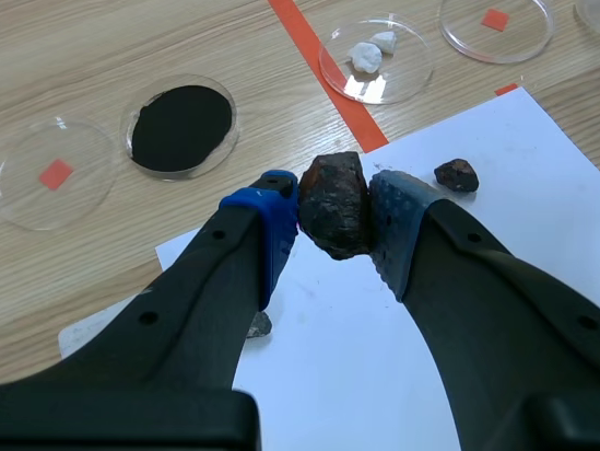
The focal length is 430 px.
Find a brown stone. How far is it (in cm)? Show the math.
Pixel: (332, 200)
Edges: (334, 153), (334, 258)
Size in pixels = 258 - 153 = 105 px
Actual size ~ 3.4 cm
Distance from the camera = focal length * actual size / size in pixels = 430 * 3.4 / 105 = 13.9 cm
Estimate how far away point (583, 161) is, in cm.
30.2
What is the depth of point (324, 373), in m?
0.246
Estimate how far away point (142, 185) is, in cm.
30.9
